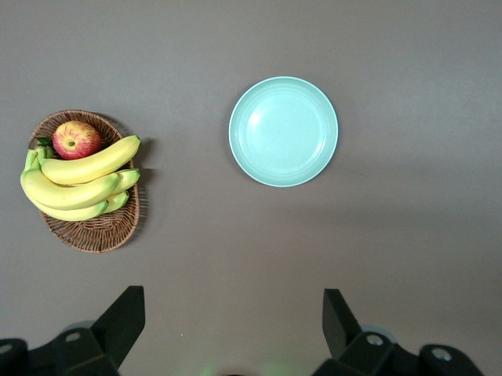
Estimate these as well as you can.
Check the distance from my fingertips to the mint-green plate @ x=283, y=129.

448 mm

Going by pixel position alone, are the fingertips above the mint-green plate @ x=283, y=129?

no

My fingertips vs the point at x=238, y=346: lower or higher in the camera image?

higher

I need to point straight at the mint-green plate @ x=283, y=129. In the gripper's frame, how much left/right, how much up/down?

right 66 mm and up 142 mm

